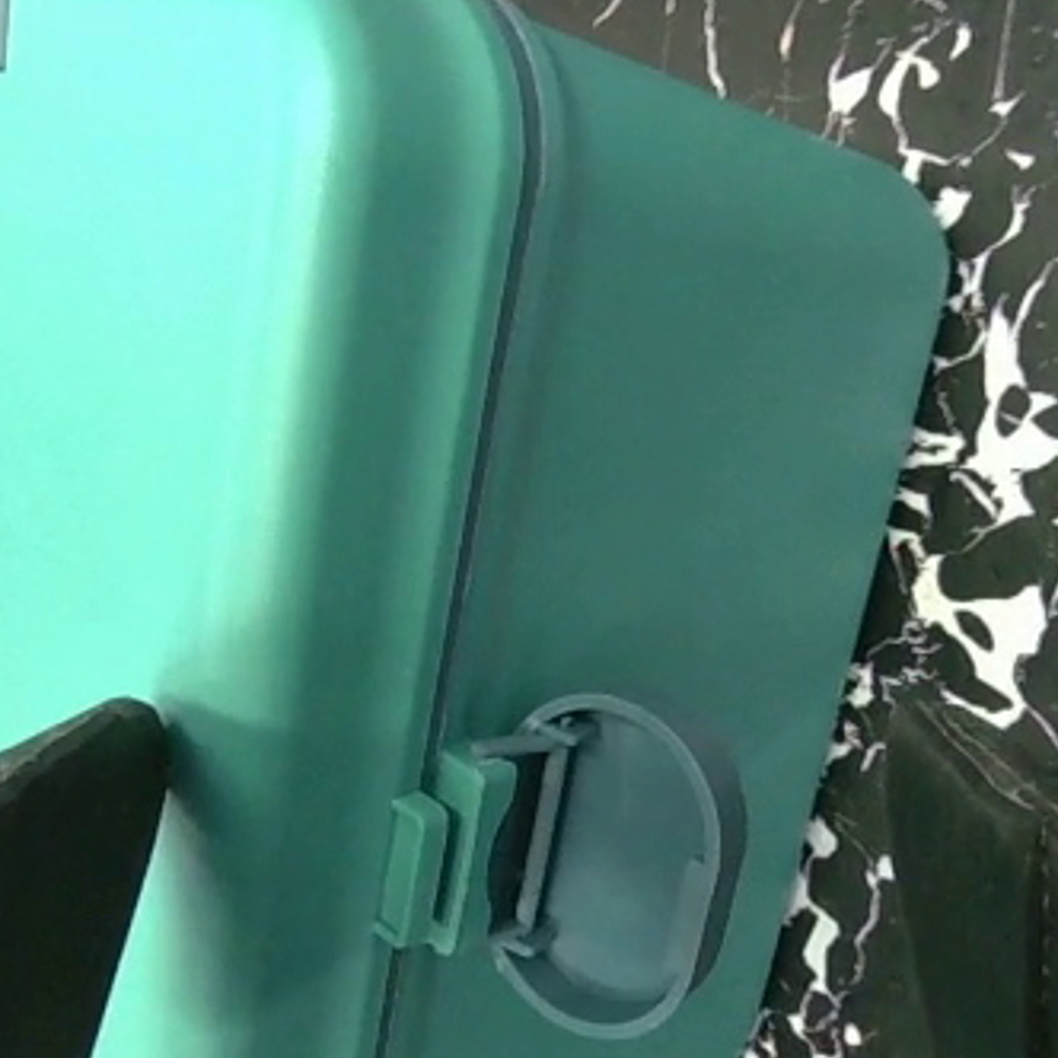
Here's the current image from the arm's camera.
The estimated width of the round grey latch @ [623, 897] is 32 millimetres.
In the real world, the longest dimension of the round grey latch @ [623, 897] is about 45 millimetres.
